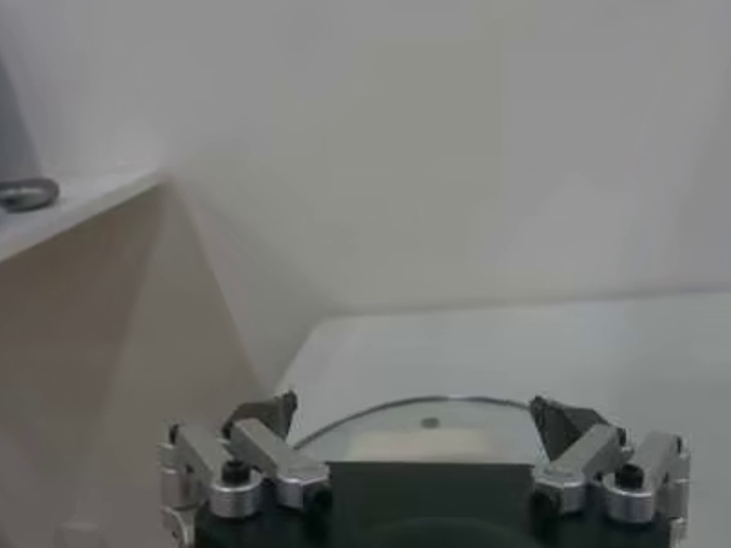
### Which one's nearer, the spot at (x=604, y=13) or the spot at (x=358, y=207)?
spot at (x=604, y=13)

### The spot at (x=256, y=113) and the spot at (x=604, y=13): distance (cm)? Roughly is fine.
38

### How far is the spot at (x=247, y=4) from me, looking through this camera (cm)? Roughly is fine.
64

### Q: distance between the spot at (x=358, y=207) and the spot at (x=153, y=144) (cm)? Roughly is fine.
26

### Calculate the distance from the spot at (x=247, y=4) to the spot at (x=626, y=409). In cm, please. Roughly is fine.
55

